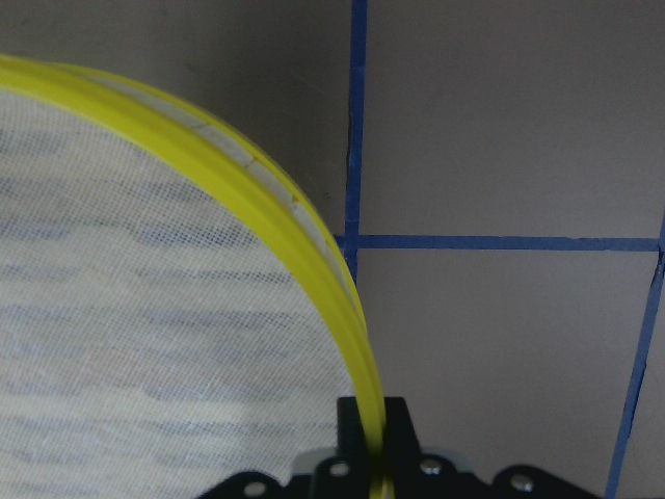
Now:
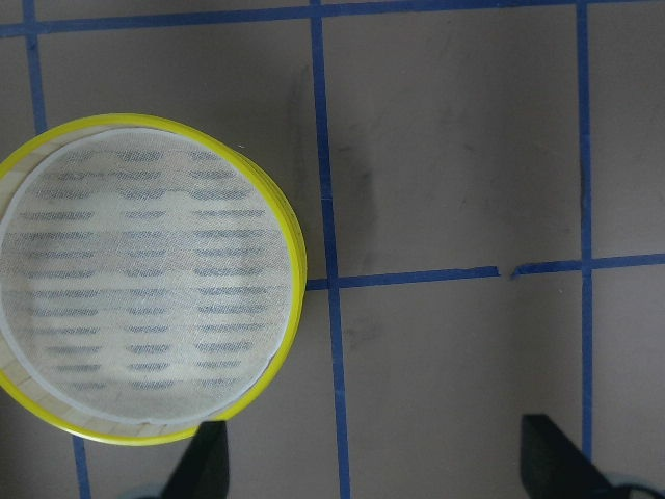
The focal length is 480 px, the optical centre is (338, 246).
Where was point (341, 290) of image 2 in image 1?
hidden
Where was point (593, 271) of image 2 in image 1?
[360, 251]
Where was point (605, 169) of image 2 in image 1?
[383, 118]
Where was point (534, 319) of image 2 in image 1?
hidden
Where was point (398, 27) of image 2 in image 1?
out of view
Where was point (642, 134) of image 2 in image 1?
[439, 73]
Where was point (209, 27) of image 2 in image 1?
out of view
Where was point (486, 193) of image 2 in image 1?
hidden
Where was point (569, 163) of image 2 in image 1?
[334, 104]
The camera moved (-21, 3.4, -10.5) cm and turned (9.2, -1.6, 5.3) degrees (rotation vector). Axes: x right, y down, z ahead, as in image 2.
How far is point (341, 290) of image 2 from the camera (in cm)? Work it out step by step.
In image 1: hidden, so can't triangulate
Depth by eye: about 43.9 cm
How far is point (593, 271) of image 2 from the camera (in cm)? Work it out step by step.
In image 1: (360, 251)
Lens distortion: small
Without the rotation = (360, 251) rotated by (-9.2, 1.6, -5.3) degrees = (378, 326)
Shift in x = 378 - 593 = -215 px
Pixels from centre = 378 - 338 = 40 px
Depth = (focal length * move right - pixels from centre * move ahead) / shift = (480 * (-21) - 40 * (-10.5)) / (-215) = (-10080 - (-420)) / (-215) = -9660 / (-215) = 44.9 cm
